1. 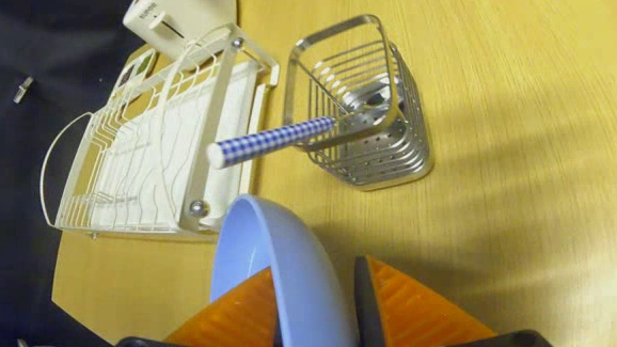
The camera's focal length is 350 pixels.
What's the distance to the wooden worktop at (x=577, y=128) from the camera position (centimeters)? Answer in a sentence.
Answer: Relative to the camera, the wooden worktop at (x=577, y=128) sits at a depth of 19.0 cm.
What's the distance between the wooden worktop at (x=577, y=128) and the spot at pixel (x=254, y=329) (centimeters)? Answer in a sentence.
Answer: The real-world distance between the wooden worktop at (x=577, y=128) and the spot at pixel (x=254, y=329) is approximately 23.9 cm.
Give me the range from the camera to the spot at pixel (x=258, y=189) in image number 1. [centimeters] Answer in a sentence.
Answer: The distance between the lens and the spot at pixel (x=258, y=189) in image number 1 is 34.5 cm.
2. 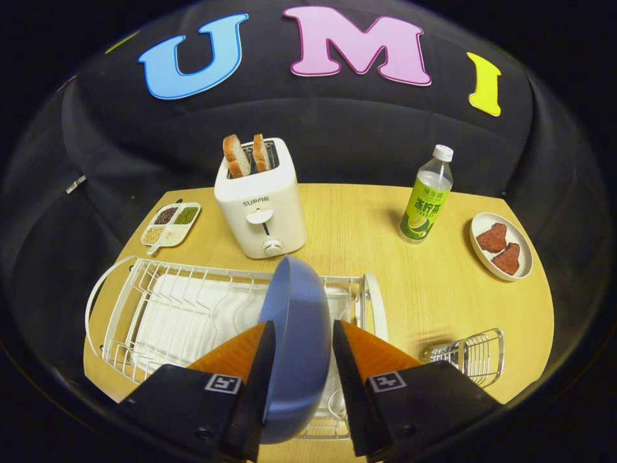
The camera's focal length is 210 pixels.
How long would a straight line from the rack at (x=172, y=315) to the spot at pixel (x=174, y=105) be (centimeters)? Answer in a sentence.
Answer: The vector from the rack at (x=172, y=315) to the spot at pixel (x=174, y=105) has a length of 57.7 cm.
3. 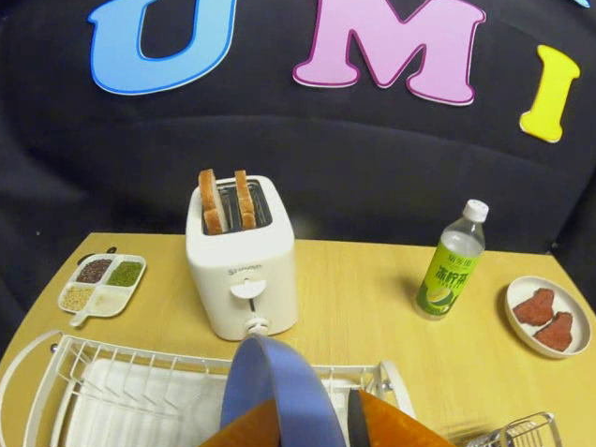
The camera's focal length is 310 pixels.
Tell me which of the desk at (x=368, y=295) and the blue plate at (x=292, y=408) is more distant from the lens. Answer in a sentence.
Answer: Of the pair the desk at (x=368, y=295) and the blue plate at (x=292, y=408), the one farther out is the desk.
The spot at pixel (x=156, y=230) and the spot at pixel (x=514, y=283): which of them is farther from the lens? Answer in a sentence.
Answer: Of the two, the spot at pixel (x=156, y=230) and the spot at pixel (x=514, y=283), the farther is the spot at pixel (x=156, y=230).
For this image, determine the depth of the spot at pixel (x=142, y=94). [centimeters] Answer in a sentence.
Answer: From where the picture was taken, the spot at pixel (x=142, y=94) is about 46.8 cm away.
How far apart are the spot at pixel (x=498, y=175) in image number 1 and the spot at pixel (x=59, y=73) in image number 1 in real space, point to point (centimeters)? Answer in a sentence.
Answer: The straight-line distance between the spot at pixel (x=498, y=175) in image number 1 and the spot at pixel (x=59, y=73) in image number 1 is 124.3 cm.
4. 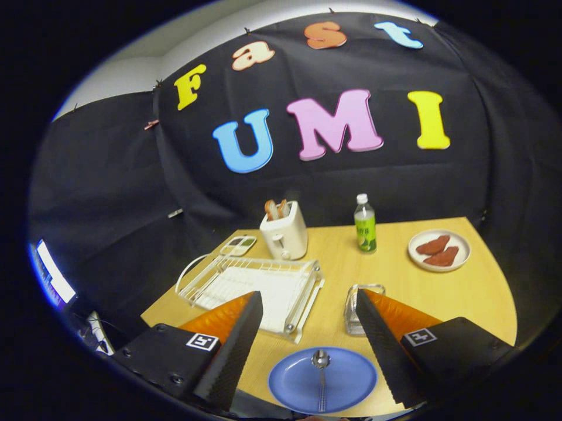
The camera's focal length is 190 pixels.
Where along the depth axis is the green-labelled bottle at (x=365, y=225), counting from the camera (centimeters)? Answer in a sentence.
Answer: The camera is separated from the green-labelled bottle at (x=365, y=225) by 49.5 cm.
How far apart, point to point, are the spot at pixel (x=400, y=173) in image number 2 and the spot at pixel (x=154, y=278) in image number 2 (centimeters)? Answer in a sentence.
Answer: The real-world distance between the spot at pixel (x=400, y=173) in image number 2 and the spot at pixel (x=154, y=278) in image number 2 is approximately 69.4 cm.
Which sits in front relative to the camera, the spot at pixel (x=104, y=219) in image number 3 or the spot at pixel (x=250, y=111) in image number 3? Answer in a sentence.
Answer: Looking at the spot at pixel (x=104, y=219) in image number 3 and the spot at pixel (x=250, y=111) in image number 3, the camera sits closer to the spot at pixel (x=250, y=111) in image number 3.
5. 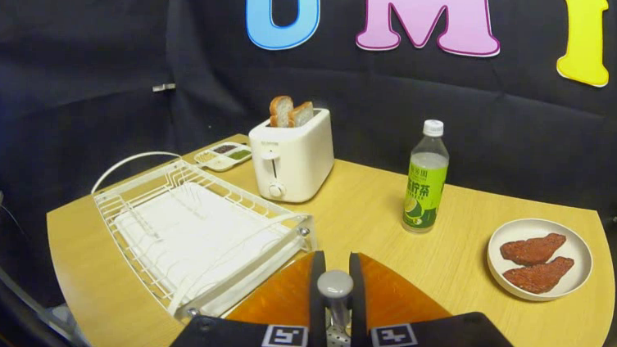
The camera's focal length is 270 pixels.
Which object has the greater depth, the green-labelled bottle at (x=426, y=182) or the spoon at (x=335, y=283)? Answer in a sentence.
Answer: Of the two, the green-labelled bottle at (x=426, y=182) and the spoon at (x=335, y=283), the farther is the green-labelled bottle.
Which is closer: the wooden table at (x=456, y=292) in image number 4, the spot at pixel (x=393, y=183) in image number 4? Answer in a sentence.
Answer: Comparing the wooden table at (x=456, y=292) in image number 4 and the spot at pixel (x=393, y=183) in image number 4, the smaller distance from the camera belongs to the wooden table at (x=456, y=292) in image number 4.
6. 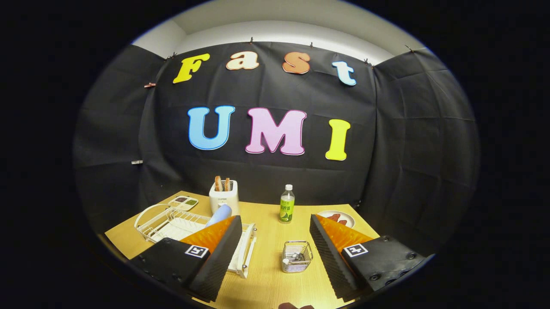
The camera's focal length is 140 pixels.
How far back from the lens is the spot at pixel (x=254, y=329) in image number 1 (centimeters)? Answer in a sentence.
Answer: The estimated depth of the spot at pixel (x=254, y=329) in image number 1 from the camera is 9.6 cm.
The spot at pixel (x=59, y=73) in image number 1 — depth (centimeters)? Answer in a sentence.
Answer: The spot at pixel (x=59, y=73) in image number 1 has a depth from the camera of 90.6 cm.
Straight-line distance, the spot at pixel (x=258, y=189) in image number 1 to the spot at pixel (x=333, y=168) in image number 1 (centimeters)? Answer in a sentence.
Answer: The straight-line distance between the spot at pixel (x=258, y=189) in image number 1 and the spot at pixel (x=333, y=168) in image number 1 is 12.9 cm.
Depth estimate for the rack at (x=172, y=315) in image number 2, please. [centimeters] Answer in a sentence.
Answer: The camera depth at the rack at (x=172, y=315) in image number 2 is 28.0 cm.
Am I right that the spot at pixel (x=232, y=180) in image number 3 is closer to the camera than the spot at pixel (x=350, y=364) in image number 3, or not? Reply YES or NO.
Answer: NO
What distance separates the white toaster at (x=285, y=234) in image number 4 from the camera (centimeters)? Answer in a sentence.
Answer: Along the camera's viewing axis, the white toaster at (x=285, y=234) in image number 4 is 58.7 cm out.
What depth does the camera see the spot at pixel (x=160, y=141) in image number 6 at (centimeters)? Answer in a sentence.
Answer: From where the picture was taken, the spot at pixel (x=160, y=141) in image number 6 is about 73.9 cm away.
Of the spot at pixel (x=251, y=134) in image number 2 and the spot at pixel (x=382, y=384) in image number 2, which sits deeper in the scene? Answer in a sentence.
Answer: As for the spot at pixel (x=251, y=134) in image number 2 and the spot at pixel (x=382, y=384) in image number 2, the farther away is the spot at pixel (x=251, y=134) in image number 2.
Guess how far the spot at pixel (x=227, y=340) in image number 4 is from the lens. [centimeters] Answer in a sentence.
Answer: The range from the camera to the spot at pixel (x=227, y=340) in image number 4 is 7.4 cm.
